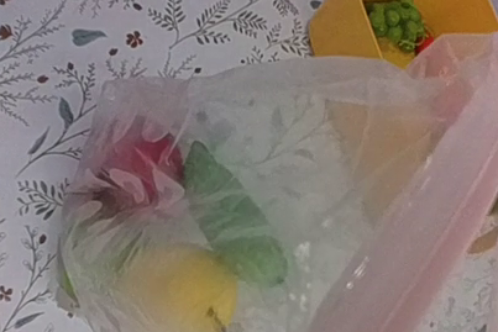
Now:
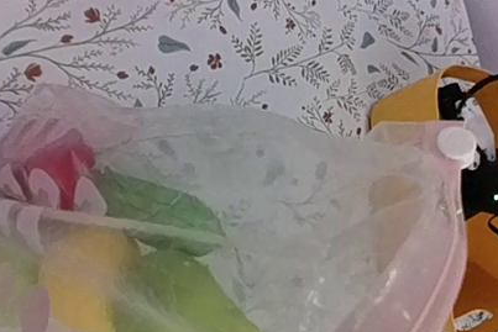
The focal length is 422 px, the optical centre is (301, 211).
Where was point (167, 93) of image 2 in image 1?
[90, 83]
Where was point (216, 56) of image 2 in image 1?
[135, 33]
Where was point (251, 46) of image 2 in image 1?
[171, 14]
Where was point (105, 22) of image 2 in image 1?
[17, 35]
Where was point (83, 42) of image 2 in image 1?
[0, 59]
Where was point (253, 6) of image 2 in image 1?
out of view
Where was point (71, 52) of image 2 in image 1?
out of view
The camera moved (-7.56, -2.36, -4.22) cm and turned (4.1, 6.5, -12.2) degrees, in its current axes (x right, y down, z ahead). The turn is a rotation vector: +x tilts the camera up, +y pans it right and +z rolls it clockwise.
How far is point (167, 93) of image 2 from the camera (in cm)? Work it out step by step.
Match in image 1: (90, 83)
Lens distortion: too large to triangulate
Depth: about 35.9 cm
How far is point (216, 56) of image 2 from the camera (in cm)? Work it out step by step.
Match in image 1: (135, 33)
Lens distortion: too large to triangulate
Depth: about 38.7 cm
